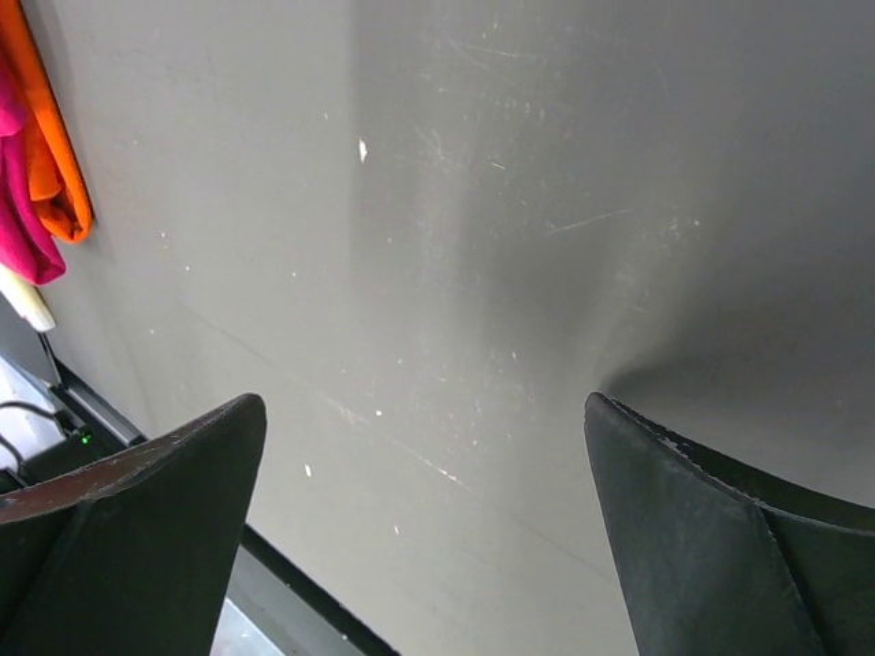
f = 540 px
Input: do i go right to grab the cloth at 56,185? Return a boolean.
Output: false
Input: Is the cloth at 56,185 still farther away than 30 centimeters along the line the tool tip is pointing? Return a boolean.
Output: false
